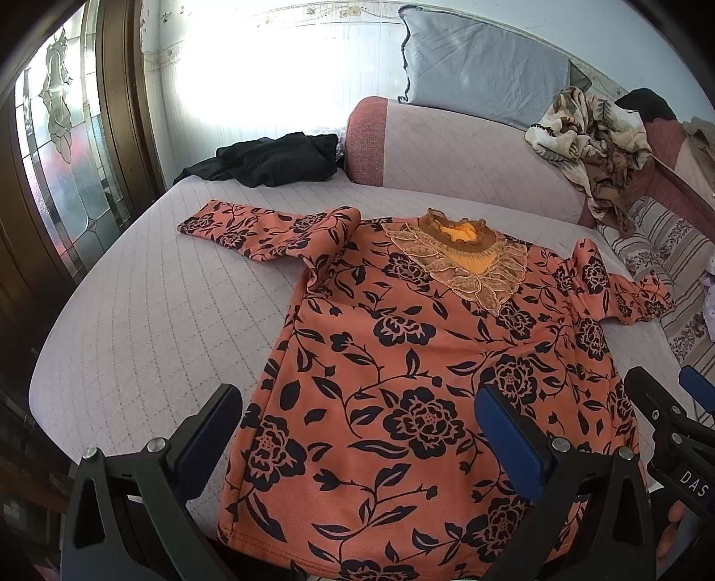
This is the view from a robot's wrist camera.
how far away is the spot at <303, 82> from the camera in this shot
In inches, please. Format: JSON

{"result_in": 27.3}

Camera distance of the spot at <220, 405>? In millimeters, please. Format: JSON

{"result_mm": 89}

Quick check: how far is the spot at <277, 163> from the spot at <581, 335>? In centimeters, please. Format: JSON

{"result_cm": 68.0}

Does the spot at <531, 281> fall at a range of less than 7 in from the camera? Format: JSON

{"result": false}

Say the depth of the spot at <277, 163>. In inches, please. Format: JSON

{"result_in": 21.5}

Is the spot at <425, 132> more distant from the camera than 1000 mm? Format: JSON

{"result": false}

